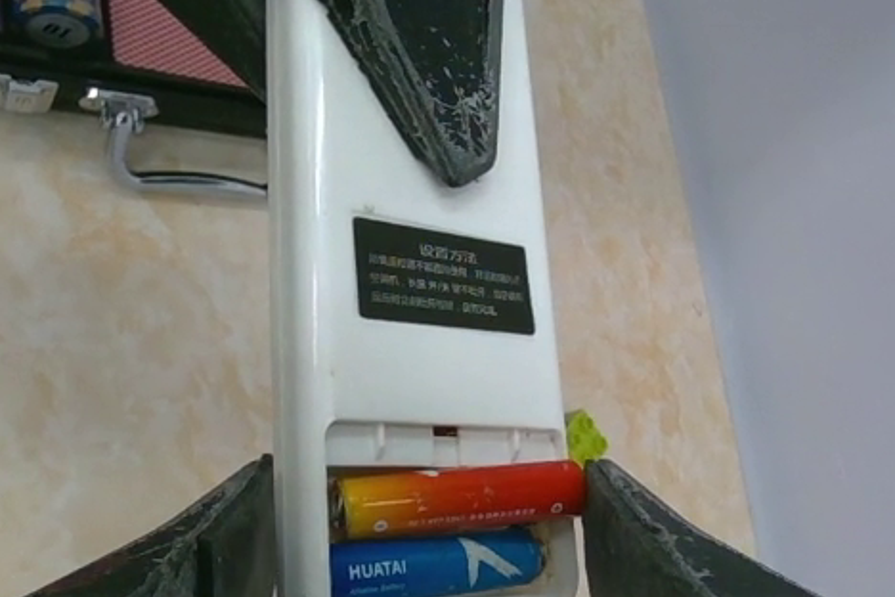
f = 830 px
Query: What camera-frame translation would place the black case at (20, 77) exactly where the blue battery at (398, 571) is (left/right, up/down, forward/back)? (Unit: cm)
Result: 18.3 cm to the right, 15.9 cm down and 23.7 cm back
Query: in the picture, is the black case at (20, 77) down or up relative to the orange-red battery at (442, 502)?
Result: Up
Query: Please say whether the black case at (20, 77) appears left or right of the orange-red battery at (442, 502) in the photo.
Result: Left
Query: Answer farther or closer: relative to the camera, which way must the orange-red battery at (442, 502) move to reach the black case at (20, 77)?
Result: Farther
